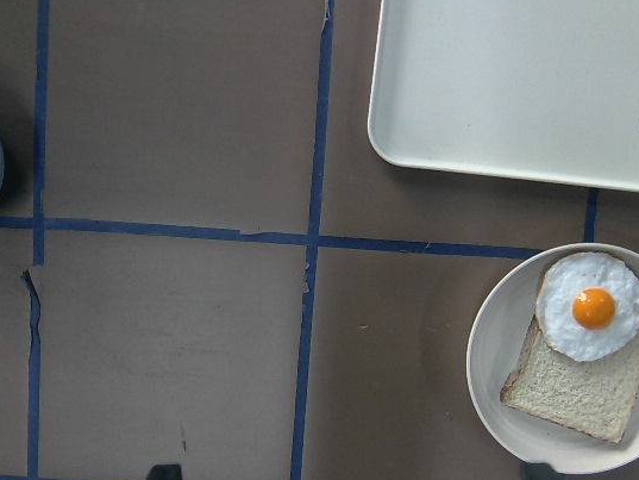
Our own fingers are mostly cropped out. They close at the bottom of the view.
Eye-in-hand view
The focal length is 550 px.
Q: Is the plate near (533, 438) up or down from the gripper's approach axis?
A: Down
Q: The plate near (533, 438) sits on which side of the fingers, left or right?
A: Right
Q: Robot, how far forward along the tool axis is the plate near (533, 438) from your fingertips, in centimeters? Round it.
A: 31 centimeters
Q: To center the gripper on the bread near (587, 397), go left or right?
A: Right
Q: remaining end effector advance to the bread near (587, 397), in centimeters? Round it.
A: 30 centimeters
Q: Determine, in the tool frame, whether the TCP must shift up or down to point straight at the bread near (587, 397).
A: Down
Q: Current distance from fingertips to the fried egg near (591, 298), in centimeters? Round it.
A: 37 centimeters
